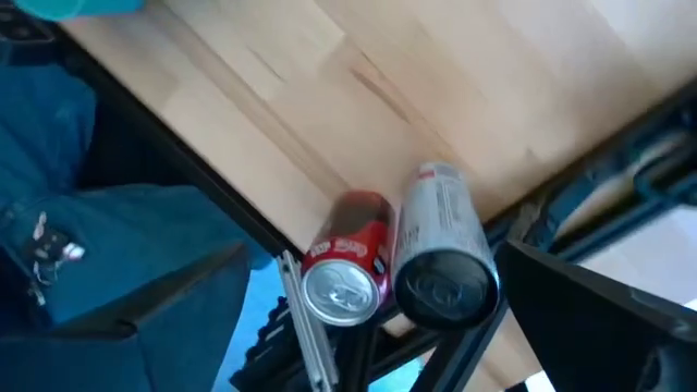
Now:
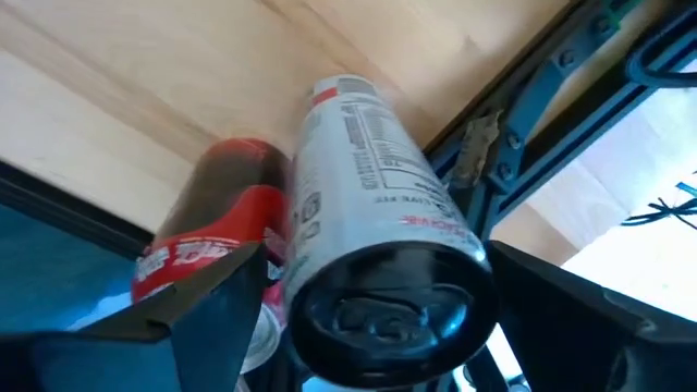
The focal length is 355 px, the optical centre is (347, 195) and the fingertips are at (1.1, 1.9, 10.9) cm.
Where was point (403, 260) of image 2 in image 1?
[453, 260]
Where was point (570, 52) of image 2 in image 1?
[600, 172]
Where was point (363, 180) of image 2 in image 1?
[441, 223]
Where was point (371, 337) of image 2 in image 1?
[433, 296]
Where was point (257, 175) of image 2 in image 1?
[376, 215]
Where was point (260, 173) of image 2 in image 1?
[376, 214]
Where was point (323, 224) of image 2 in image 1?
[419, 238]
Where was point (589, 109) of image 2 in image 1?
[614, 216]
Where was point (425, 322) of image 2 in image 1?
[460, 293]
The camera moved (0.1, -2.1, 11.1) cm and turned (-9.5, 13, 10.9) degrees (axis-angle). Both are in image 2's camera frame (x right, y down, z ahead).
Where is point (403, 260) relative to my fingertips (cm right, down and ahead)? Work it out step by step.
In image 1: (453, 260)
Lens distortion: small
Corrected for the turn = (453, 260) rotated by (9.5, -13, -10.9) degrees = (373, 187)
Shift in y = 187 - 260 = -73 px
Pixels from centre = 187 - 195 = -8 px
Depth = (focal length × move down - pixels from centre × move ahead) / shift = (355 × (-2.1) - (-8) × 11.1) / (-73) = (-745.5 - (-88.8)) / (-73) = -656.7 / (-73) = 9.0 cm
Right of the camera = (x - centre x) × depth / focal length = (403 - 347) × 9.0 / 355 = 1.4 cm
Down from the camera = (y - centre y) × depth / focal length = (260 - 195) × 9.0 / 355 = 1.6 cm
From the fingertips = (right, down, depth) - fingertips = (1.4, 1.6, 9.0) - (1.1, 1.9, 10.9) = (0.3, -0.3, -1.9) cm
Between the fingers? yes
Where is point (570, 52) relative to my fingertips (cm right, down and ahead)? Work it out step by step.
In image 1: (600, 172)
Lens distortion: small
Corrected for the turn = (600, 172) rotated by (9.5, -13, -10.9) degrees = (487, 82)
Shift in x = 487 - 570 = -83 px
Pixels from centre = 487 - 347 = 140 px
Depth = (focal length × move right - pixels from centre × move ahead) / shift = (355 × 0.1 - 140 × 11.1) / (-83) = (35.5 - 1554) / (-83) = -1518.5 / (-83) = 18.3 cm
Right of the camera ≈ 11.7 cm
Down from the camera ≈ -7.4 cm
From the fingertips = (right, down, depth) - fingertips = (11.7, -7.4, 18.3) - (1.1, 1.9, 10.9) = (10.6, -9.3, 7.4) cm
Between the fingers? no
